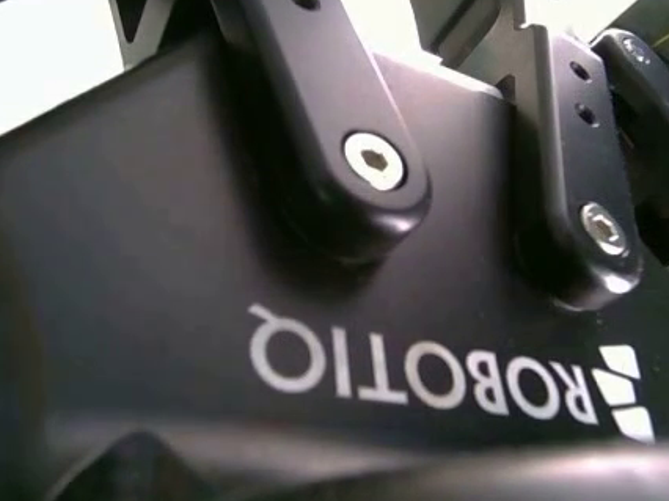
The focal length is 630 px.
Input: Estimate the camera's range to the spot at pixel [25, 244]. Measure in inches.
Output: Somewhere near 2.4 in.
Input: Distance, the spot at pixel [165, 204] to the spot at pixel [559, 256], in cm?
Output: Looks like 5.2 cm.
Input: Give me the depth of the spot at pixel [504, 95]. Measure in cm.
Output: The camera is 11.4 cm from the spot at pixel [504, 95].
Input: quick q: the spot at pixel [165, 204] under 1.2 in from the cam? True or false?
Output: false
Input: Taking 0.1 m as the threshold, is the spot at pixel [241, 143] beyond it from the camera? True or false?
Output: false
